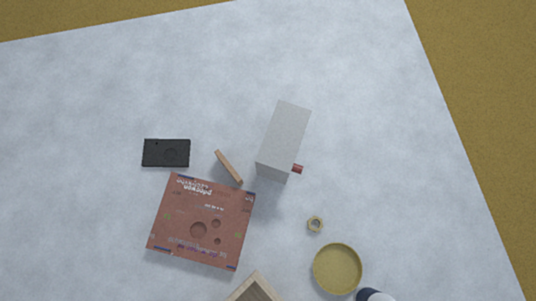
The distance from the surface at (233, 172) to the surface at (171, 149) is 0.14 m.
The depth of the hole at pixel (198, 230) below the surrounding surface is 0.01 m.
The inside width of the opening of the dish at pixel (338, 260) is 0.08 m.
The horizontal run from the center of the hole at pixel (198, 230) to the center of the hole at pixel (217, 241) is 0.04 m.
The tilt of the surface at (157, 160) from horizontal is 1°.
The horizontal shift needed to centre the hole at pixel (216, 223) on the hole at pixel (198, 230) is 0.03 m.
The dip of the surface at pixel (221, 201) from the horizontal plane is 0°.
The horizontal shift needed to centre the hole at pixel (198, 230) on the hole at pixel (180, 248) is 0.04 m.
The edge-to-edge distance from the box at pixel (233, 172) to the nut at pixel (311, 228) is 0.13 m.
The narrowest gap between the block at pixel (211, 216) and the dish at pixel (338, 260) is 0.13 m.
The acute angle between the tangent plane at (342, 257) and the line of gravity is 90°.
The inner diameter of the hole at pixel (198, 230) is 0.03 m.
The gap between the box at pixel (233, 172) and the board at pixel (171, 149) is 0.05 m.
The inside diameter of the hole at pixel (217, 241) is 0.01 m.
